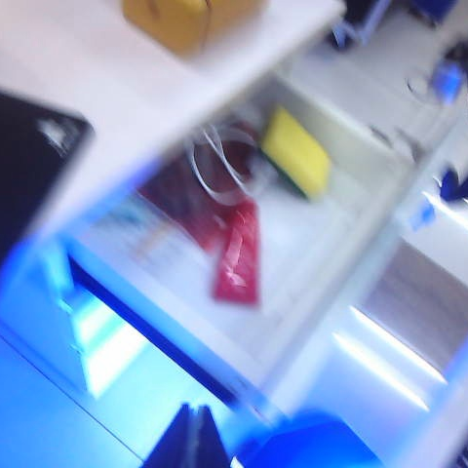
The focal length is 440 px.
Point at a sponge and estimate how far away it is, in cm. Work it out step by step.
Location: (296, 151)
Edges: (267, 124), (328, 184)
Size in the image = sqrt((328 - 267)^2 + (184 - 124)^2) = 86 px
Physical size: about 10.8 cm
Depth = focal length * physical size / size in the image = 440 * 10.8 / 86 = 55.3 cm
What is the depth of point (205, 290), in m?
0.475
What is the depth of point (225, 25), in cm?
41.8
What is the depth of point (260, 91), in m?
0.606
